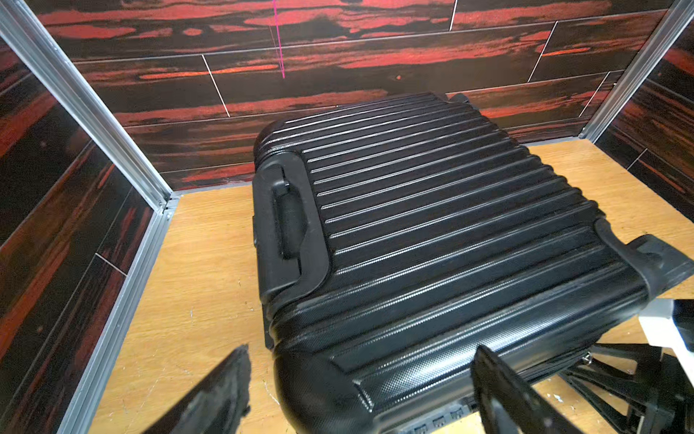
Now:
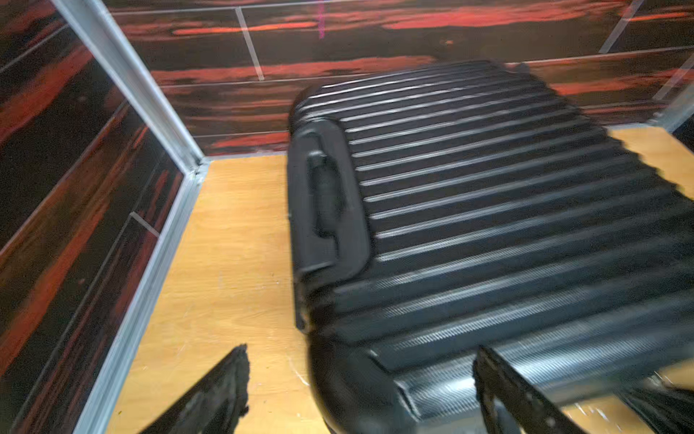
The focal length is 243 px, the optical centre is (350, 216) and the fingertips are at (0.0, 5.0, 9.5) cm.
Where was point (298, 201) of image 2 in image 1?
[263, 228]
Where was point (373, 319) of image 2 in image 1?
[332, 327]
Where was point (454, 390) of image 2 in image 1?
[404, 380]
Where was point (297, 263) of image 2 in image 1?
[264, 286]
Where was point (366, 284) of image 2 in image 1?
[326, 296]
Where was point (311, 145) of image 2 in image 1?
[275, 176]
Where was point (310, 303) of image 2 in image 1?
[276, 320]
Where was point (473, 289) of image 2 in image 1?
[416, 291]
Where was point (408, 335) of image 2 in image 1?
[364, 337]
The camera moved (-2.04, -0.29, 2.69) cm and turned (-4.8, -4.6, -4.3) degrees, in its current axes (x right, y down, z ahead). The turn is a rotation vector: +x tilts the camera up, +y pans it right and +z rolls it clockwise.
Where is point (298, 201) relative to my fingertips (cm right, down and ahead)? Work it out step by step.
In image 1: (263, 228)
Lens distortion: small
Without the rotation = (263, 228) rotated by (4.8, 4.6, 4.3) degrees = (285, 202)
Disparity in x = 285 - 298 = -13 px
Pixels from centre = 285 - 350 = -65 px
Depth = (focal length * move right - pixels from centre * move ahead) / disparity = (243 * (-2.04) - (-65) * 2.69) / (-13) = (-495.72 - (-174.85)) / (-13) = -320.87 / (-13) = 24.7 cm
Right of the camera = (x - centre x) * depth / focal length = (298 - 350) * 24.7 / 243 = -5.3 cm
Down from the camera = (y - centre y) * depth / focal length = (201 - 216) * 24.7 / 243 = -1.5 cm
Offset = (right, down, depth) - fingertips = (-5.3, -1.5, 24.7) - (0.0, 5.0, 9.5) = (-5.3, -6.5, 15.2) cm
Between the fingers? no
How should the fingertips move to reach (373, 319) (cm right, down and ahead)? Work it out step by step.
In image 1: (332, 327)
Lens distortion: small
Without the rotation = (332, 327) rotated by (4.8, 4.6, 4.3) degrees = (345, 302)
Disparity in x = 345 - 373 = -28 px
Pixels from centre = 345 - 350 = -5 px
Depth = (focal length * move right - pixels from centre * move ahead) / disparity = (243 * (-2.04) - (-5) * 2.69) / (-28) = (-495.72 - (-13.45)) / (-28) = -482.27 / (-28) = 17.2 cm
Right of the camera ≈ 1.6 cm
Down from the camera ≈ 6.8 cm
Offset = (right, down, depth) - fingertips = (1.6, 6.8, 17.2) - (0.0, 5.0, 9.5) = (1.6, 1.8, 7.7) cm
Between the fingers? no
